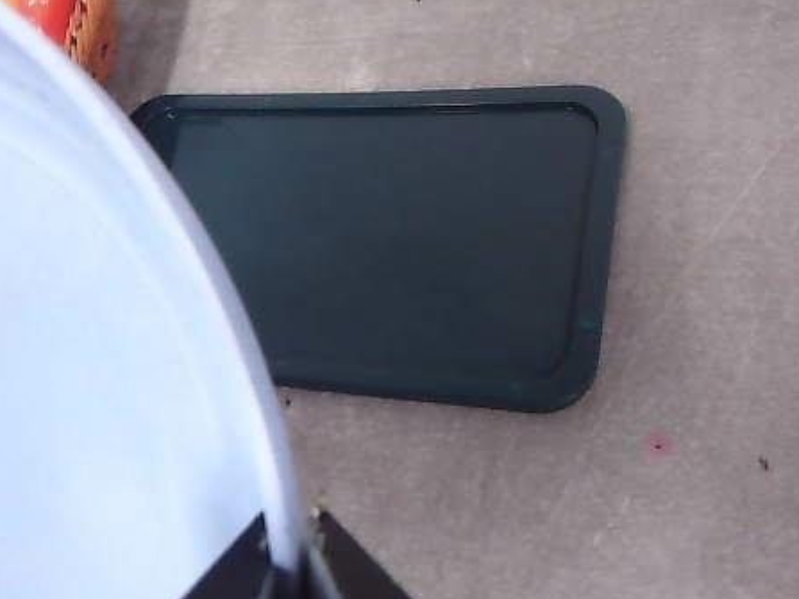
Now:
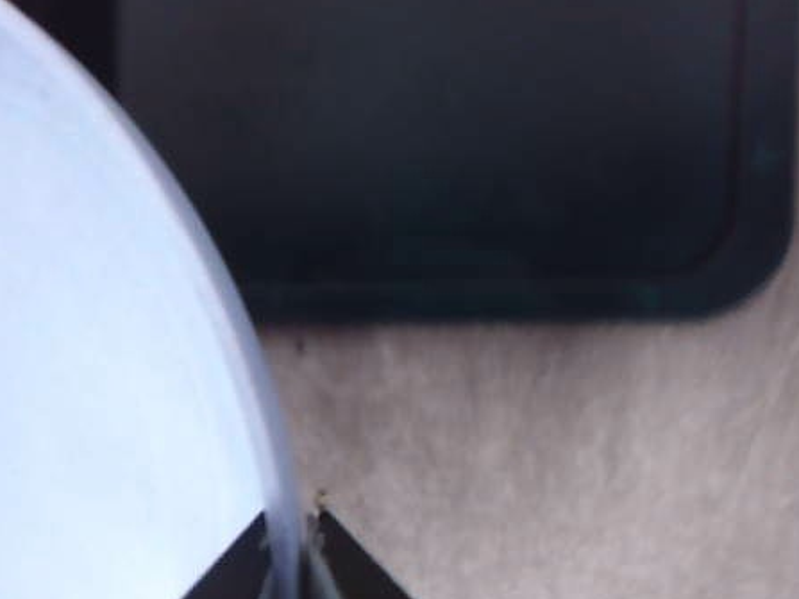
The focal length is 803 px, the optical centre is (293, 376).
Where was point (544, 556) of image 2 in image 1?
[436, 548]
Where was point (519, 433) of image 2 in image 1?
[429, 469]
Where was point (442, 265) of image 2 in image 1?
[393, 361]
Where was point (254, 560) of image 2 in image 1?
on the gripper
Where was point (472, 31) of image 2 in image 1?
[429, 233]
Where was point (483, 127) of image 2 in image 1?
[429, 286]
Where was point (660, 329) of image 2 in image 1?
[520, 414]
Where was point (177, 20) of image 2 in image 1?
[237, 189]
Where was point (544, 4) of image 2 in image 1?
[472, 227]
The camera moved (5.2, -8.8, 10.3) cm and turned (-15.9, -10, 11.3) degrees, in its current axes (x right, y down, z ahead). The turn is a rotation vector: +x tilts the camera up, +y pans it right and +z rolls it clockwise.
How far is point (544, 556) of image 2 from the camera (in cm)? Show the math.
Same point in image 1: (436, 548)
Lens distortion: small
Corrected for the turn = (436, 548) rotated by (15.9, 10, -11.3) degrees = (594, 280)
Disparity in y = 280 - 556 = -276 px
Pixels from centre = 280 - 376 = -96 px
Depth = (focal length × move down - pixels from centre × move ahead) / disparity = (803 × (-8.8) - (-96) × 10.3) / (-276) = (-7066.4 - (-988.8)) / (-276) = -6077.6 / (-276) = 22.0 cm
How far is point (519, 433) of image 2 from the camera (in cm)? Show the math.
Same point in image 1: (429, 469)
Lens distortion: small
Corrected for the turn = (429, 469) rotated by (15.9, 10, -11.3) degrees = (576, 200)
Disparity in y = 200 - 433 = -233 px
Pixels from centre = 200 - 376 = -176 px
Depth = (focal length × move down - pixels from centre × move ahead) / disparity = (803 × (-8.8) - (-176) × 10.3) / (-233) = (-7066.4 - (-1812.8)) / (-233) = -5253.6 / (-233) = 22.5 cm
